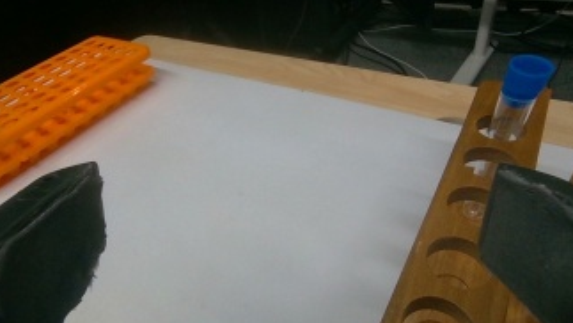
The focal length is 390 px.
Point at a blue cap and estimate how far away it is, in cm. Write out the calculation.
Pixel: (529, 71)
Opposite edges: (518, 102), (536, 55)
Span in the image = √((536 − 518)² + (102 − 55)²) = 50 px
True span ≈ 2.1 cm
Depth = focal length × true span ÷ span in the image = 390 × 2.1 ÷ 50 = 16.4 cm
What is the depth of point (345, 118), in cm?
36.7
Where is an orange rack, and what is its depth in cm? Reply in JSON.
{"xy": [18, 121], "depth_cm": 38.0}
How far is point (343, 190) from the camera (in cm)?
29.6
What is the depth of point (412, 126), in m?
0.34
